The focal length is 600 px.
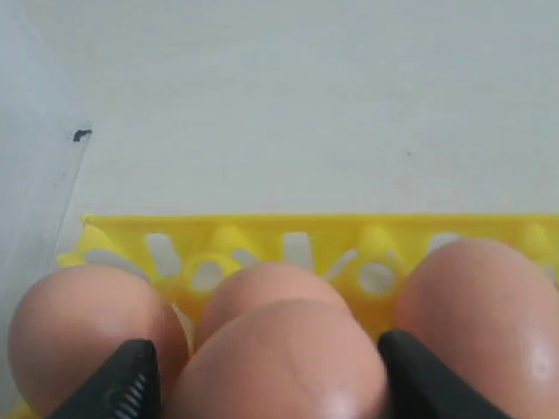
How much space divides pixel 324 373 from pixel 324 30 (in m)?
0.21

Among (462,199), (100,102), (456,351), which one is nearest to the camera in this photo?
(456,351)

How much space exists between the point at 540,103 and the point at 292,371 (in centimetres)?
20.0

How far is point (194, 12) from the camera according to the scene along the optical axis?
29.1 cm

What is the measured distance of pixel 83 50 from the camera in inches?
11.20

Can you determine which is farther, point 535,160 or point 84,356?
point 535,160

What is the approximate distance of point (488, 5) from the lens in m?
0.28

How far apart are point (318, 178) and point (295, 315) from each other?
0.14m

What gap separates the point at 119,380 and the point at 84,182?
0.17m

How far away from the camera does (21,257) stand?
23.1 centimetres

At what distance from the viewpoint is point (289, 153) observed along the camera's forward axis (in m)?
0.25

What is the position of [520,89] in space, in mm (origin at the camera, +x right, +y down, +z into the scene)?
(100, -50, 253)

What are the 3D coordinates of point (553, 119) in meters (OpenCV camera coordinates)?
(0.109, -0.036, 0.245)

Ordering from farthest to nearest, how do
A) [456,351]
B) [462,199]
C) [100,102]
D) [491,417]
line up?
[100,102] > [462,199] > [456,351] > [491,417]

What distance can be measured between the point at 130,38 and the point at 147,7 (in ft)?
0.07

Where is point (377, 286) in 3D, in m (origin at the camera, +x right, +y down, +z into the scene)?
(0.027, 0.021, 0.167)

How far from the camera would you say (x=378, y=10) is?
282 millimetres

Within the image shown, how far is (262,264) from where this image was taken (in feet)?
0.49

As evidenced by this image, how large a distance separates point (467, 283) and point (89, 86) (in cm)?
20.2

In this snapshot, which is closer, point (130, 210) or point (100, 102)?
point (130, 210)

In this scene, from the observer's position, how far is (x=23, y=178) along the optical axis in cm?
24.1

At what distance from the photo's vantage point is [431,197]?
231 millimetres

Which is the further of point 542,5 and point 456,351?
point 542,5
